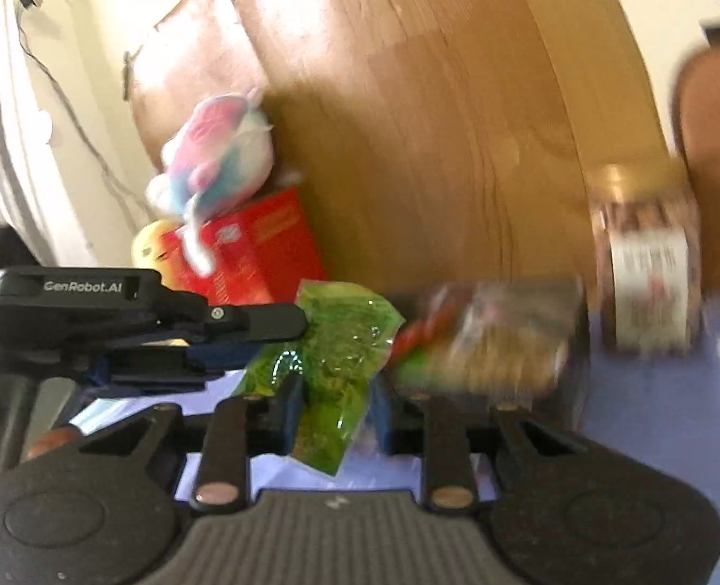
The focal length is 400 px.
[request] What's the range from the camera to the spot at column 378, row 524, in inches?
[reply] 2.0 in
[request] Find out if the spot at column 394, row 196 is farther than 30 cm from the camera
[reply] yes
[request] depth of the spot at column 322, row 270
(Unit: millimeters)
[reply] 510 mm
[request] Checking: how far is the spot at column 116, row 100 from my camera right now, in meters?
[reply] 0.626 m
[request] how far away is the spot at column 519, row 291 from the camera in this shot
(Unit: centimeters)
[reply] 28.2 cm
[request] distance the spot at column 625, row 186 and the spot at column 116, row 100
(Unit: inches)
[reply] 33.4 in
